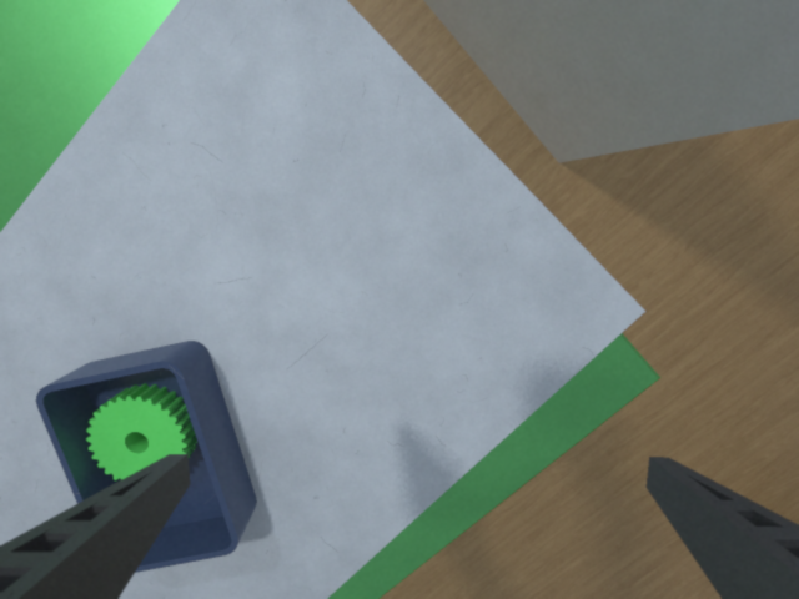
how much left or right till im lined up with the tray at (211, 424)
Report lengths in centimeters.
11.1 centimeters left.
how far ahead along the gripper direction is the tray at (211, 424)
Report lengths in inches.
About 5.7 inches.
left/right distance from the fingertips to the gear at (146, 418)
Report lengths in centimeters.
14.9 centimeters left.
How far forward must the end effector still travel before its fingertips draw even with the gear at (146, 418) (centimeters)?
About 14.7 centimeters.
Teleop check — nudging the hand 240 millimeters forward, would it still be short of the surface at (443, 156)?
Nope.
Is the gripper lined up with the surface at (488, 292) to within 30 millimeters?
Nope.
